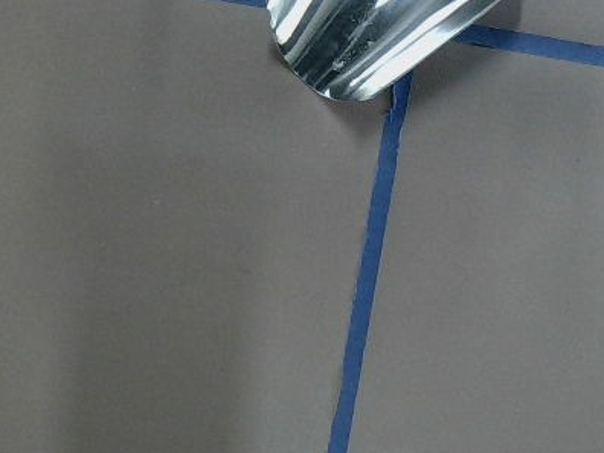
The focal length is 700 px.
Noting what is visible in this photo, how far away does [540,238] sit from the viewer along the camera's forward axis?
35.2 cm

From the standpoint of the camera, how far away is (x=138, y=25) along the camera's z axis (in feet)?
1.194

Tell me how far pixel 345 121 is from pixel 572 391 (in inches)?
7.12

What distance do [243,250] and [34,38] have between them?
0.491ft

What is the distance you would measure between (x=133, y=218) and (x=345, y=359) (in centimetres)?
13.0

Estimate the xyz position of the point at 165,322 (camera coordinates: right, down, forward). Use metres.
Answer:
(-0.070, 0.049, 0.367)

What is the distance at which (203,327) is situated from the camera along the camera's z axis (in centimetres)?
36.5

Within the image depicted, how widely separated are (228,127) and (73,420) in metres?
0.170

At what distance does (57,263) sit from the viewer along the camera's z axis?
0.370 m

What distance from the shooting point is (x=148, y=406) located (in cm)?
36.8

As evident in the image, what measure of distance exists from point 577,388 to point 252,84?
22.7cm

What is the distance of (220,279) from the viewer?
36.4cm

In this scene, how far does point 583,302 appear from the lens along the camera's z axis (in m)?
0.351

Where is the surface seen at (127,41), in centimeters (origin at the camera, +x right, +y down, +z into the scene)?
(-8.7, -9.3, 36.4)

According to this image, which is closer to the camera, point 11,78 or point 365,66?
point 365,66

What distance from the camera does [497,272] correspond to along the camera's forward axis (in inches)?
13.92

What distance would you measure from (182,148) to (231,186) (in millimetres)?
31

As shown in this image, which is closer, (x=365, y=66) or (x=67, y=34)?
(x=365, y=66)

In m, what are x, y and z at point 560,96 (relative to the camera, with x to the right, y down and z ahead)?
(0.131, -0.066, 0.349)

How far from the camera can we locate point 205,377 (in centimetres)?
36.6
